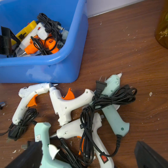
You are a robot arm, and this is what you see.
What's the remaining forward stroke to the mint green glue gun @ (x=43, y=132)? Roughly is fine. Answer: The mint green glue gun @ (x=43, y=132) is 0.10 m ahead.
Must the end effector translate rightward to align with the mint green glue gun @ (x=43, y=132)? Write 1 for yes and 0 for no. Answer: 0
